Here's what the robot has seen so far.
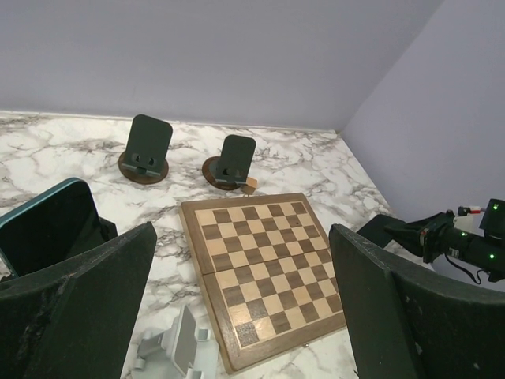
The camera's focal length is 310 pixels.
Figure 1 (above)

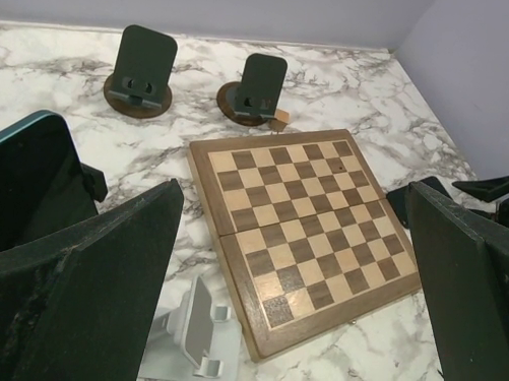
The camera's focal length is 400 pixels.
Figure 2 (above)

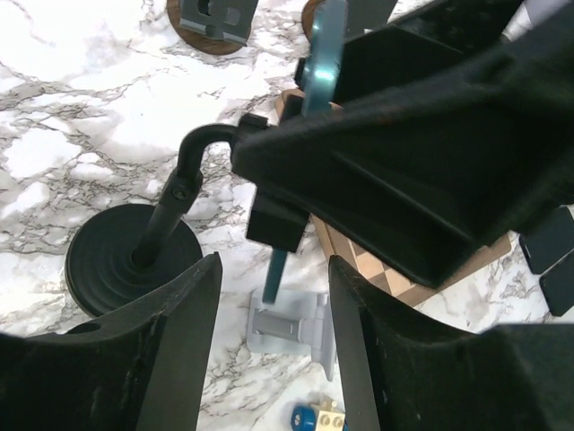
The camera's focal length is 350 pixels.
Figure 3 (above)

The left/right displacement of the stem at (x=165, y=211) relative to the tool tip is 68 millimetres left.
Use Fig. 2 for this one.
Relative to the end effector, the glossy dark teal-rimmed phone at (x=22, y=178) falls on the left.
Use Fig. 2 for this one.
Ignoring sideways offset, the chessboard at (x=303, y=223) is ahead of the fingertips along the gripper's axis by 183 millimetres.
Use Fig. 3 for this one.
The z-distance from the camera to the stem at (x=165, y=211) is 210 millimetres.
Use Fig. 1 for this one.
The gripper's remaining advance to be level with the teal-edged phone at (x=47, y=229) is 38 millimetres.
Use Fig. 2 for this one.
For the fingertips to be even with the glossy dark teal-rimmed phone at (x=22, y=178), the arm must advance 40 millimetres.
